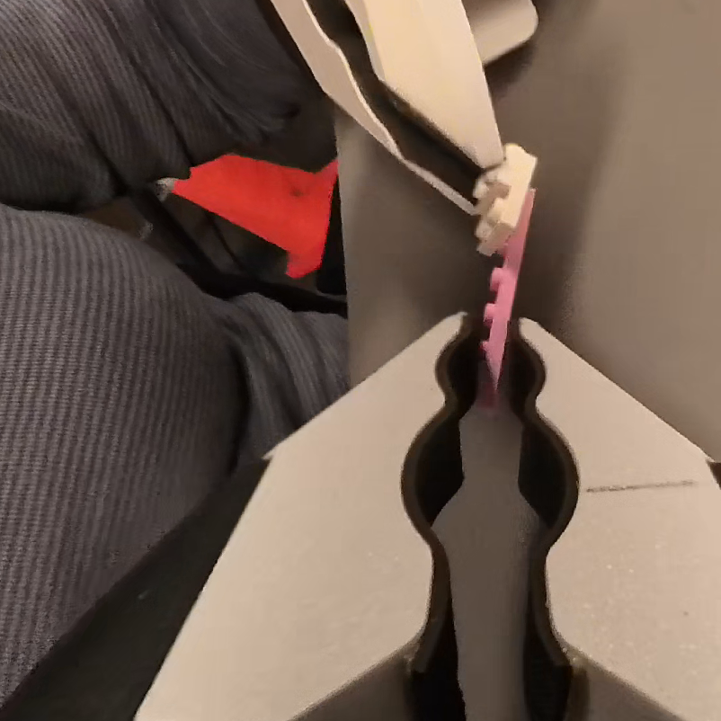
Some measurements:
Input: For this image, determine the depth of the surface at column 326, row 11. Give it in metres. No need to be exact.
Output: 0.18 meters.
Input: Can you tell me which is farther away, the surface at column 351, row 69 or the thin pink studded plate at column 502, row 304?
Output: The surface at column 351, row 69.
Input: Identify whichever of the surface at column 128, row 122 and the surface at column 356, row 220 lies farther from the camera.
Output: The surface at column 128, row 122.
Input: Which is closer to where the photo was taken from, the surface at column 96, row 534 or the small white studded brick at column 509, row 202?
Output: The small white studded brick at column 509, row 202.
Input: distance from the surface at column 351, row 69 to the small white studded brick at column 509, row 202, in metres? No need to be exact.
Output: 0.06 meters.
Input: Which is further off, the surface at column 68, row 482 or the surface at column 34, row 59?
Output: The surface at column 34, row 59.
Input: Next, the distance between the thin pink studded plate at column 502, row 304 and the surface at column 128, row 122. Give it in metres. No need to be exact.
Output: 0.31 meters.
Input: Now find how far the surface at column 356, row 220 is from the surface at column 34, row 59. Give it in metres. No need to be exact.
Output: 0.18 meters.
